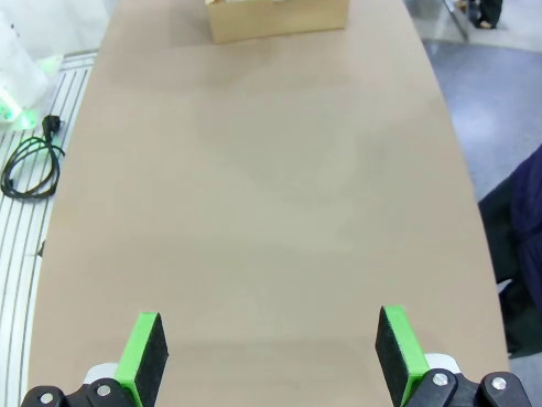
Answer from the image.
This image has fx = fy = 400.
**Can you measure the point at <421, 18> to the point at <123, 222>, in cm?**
218.2 centimetres

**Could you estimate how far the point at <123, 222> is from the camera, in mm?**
508 millimetres

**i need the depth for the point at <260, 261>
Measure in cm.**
47.6 centimetres

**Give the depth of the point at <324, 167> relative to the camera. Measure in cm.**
53.5 centimetres

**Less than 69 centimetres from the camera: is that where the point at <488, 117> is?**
no

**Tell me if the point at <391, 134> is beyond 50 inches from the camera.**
no

